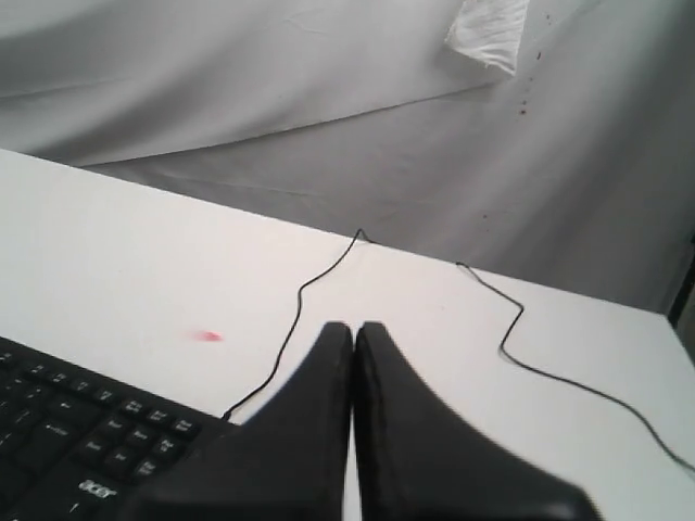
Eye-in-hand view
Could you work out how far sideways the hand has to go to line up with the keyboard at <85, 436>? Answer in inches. left by 6.2 inches
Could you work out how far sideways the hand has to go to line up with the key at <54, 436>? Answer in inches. left by 6.9 inches
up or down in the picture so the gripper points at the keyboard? down
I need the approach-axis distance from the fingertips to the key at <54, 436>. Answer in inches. 6.4 inches
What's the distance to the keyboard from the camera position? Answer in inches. 12.9 inches
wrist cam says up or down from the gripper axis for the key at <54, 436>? down
